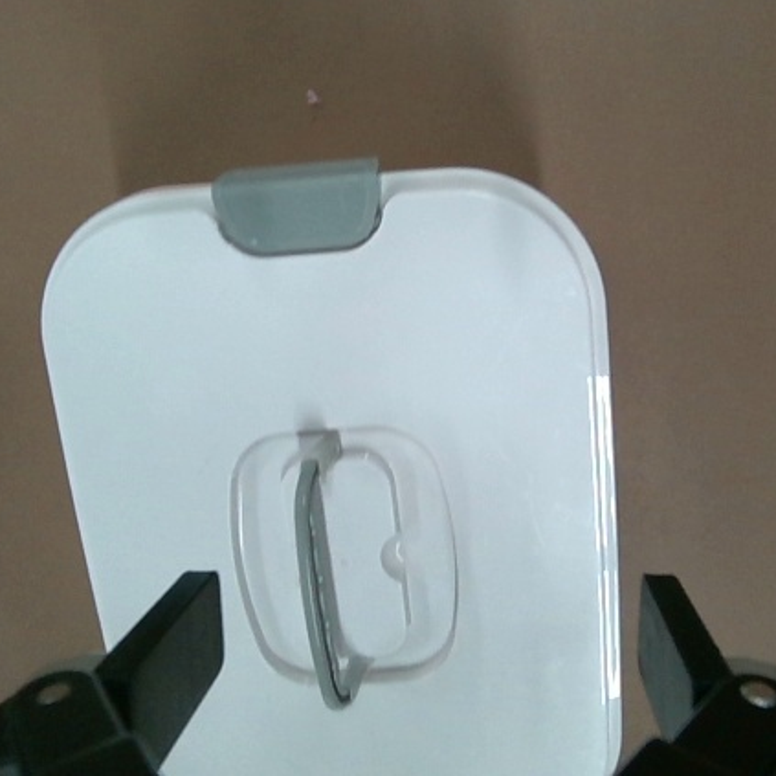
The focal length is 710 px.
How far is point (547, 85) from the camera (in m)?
0.409
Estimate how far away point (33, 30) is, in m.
0.413
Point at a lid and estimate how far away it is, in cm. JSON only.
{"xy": [349, 419], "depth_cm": 29.0}
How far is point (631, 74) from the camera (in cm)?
40.6
